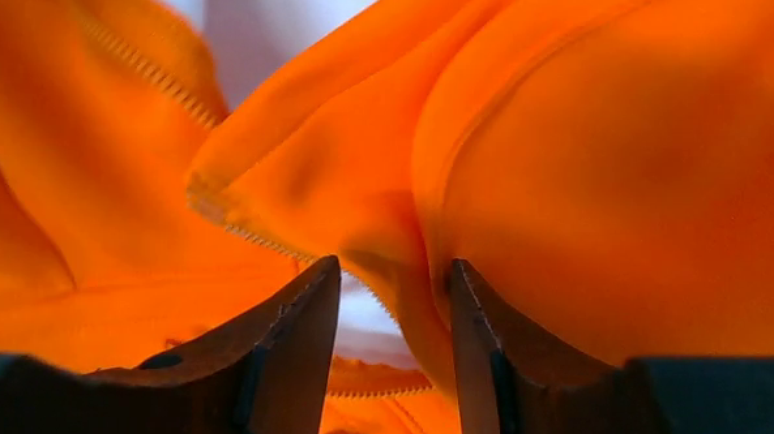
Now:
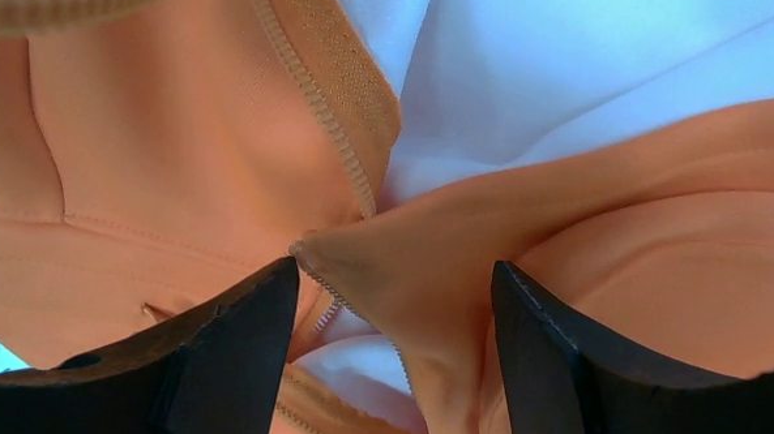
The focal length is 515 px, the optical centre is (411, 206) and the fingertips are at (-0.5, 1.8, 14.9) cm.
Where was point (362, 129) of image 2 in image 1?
[188, 72]
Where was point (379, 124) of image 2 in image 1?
[196, 61]
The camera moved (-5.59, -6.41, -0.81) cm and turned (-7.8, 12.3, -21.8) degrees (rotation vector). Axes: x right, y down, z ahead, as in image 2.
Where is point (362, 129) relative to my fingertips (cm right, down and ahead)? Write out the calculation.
In image 1: (188, 72)
Lens distortion: small
Corrected for the turn = (188, 72) rotated by (7.8, -12.3, 21.8) degrees = (121, -138)
Parallax in y = -138 - 129 = -267 px
Pixels from centre = -138 - 206 = -344 px
Depth = (focal length * move down - pixels from centre * move ahead) / parallax = (515 * (-6.41) - (-344) * (-0.81)) / (-267) = (-3301.15 - 278.64) / (-267) = -3579.79 / (-267) = 13.4 cm
Right of the camera = (x - centre x) * depth / focal length = (362 - 411) * 13.4 / 515 = -1.3 cm
Down from the camera = (y - centre y) * depth / focal length = (129 - 206) * 13.4 / 515 = -2.0 cm
Offset = (right, down, depth) - fingertips = (-1.3, -2.0, 13.4) - (-0.5, 1.8, 14.9) = (-0.8, -3.8, -1.5) cm
If I closed now, would that point be between the fingertips? no
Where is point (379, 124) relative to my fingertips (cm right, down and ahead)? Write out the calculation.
In image 1: (196, 61)
Lens distortion: small
Corrected for the turn = (196, 61) rotated by (7.8, -12.3, 21.8) degrees = (135, -146)
Parallax in y = -146 - 124 = -270 px
Pixels from centre = -146 - 206 = -352 px
Depth = (focal length * move down - pixels from centre * move ahead) / parallax = (515 * (-6.41) - (-352) * (-0.81)) / (-270) = (-3301.15 - 285.12) / (-270) = -3586.27 / (-270) = 13.3 cm
Right of the camera = (x - centre x) * depth / focal length = (379 - 411) * 13.3 / 515 = -0.8 cm
Down from the camera = (y - centre y) * depth / focal length = (124 - 206) * 13.3 / 515 = -2.1 cm
Offset = (right, down, depth) - fingertips = (-0.8, -2.1, 13.3) - (-0.5, 1.8, 14.9) = (-0.3, -3.9, -1.6) cm
If I closed now, would that point be between the fingertips? no
